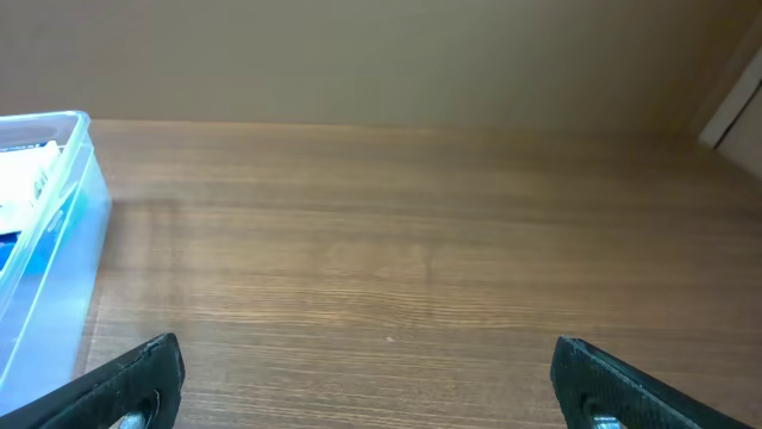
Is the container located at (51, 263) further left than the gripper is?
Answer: Yep
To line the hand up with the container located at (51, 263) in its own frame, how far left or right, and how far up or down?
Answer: The gripper should go 21.8 centimetres to the left and 6.5 centimetres down.
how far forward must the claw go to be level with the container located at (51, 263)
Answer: The container located at (51, 263) is 14.4 centimetres ahead.
